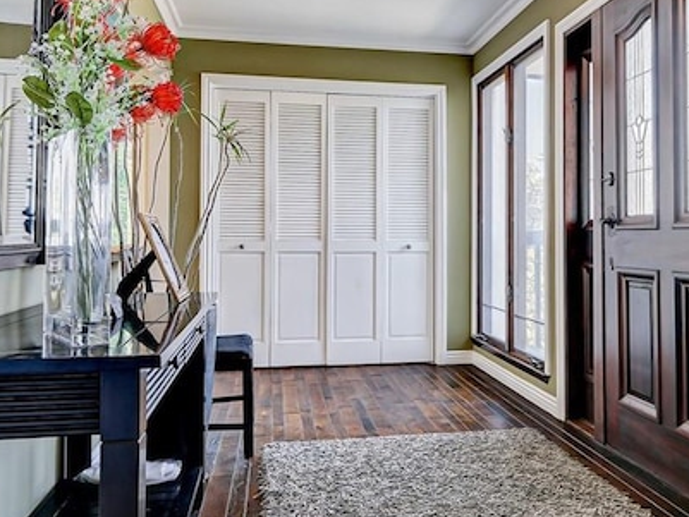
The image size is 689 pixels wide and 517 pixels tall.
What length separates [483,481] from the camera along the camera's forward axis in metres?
2.49

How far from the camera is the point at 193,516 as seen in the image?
2268mm

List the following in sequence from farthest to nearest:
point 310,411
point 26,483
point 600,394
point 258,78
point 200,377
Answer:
point 258,78 → point 310,411 → point 600,394 → point 200,377 → point 26,483

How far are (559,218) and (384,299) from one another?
1.84 m

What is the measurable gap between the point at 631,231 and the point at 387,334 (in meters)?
2.58

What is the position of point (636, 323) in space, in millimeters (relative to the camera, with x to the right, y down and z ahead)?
(1307, 291, 2641)

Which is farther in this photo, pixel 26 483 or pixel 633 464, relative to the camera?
pixel 633 464

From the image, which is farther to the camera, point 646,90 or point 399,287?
point 399,287

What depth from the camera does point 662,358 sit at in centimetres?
244

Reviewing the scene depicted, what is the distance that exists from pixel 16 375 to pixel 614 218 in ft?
8.32

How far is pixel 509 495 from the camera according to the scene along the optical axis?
2349 mm

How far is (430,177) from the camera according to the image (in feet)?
16.2

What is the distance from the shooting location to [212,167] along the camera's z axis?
15.3 feet

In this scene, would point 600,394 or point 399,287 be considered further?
point 399,287

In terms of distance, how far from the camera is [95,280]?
4.74 feet

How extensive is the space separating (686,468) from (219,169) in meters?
3.52

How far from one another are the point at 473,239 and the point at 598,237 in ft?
6.41

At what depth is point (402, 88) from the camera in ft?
15.9

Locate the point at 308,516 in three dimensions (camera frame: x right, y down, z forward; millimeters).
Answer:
(-125, 920, 2199)

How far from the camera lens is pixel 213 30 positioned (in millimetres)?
4594

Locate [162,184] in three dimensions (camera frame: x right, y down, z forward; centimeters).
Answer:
(-127, -52, 433)

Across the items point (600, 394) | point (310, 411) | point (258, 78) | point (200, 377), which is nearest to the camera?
point (200, 377)

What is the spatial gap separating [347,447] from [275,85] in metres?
2.91
